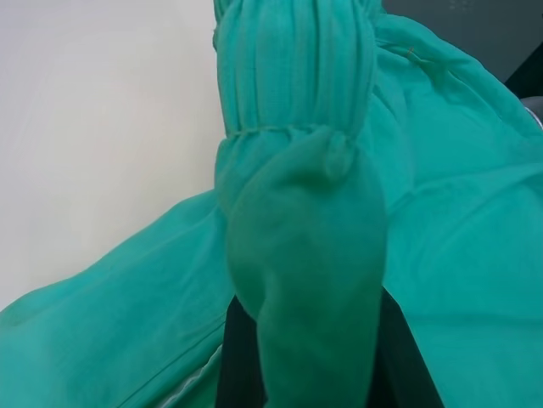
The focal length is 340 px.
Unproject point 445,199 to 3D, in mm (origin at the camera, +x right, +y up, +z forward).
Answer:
(81, 3, 155)

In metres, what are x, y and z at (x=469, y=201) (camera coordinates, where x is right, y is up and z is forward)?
(0.093, 0.002, 0.155)

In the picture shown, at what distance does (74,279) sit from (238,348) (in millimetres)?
116

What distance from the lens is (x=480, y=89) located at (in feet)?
0.616

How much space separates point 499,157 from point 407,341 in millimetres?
155

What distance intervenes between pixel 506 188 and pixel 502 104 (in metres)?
0.055

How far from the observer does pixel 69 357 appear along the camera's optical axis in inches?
4.92

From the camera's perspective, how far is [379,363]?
0.062m

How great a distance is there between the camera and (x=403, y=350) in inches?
2.45

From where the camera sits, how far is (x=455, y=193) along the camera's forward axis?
0.517ft

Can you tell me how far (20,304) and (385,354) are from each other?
155 mm

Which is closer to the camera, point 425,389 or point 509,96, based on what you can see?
point 425,389

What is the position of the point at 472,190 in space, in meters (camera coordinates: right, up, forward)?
(0.096, 0.007, 0.159)

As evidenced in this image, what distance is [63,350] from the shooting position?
12.6 cm

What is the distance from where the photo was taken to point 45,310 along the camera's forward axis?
0.137 meters

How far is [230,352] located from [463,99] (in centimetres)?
19.6

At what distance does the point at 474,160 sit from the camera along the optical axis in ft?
0.572

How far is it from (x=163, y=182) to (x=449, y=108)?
0.179 m

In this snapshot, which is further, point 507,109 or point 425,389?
point 507,109

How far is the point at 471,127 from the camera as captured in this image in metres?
0.185
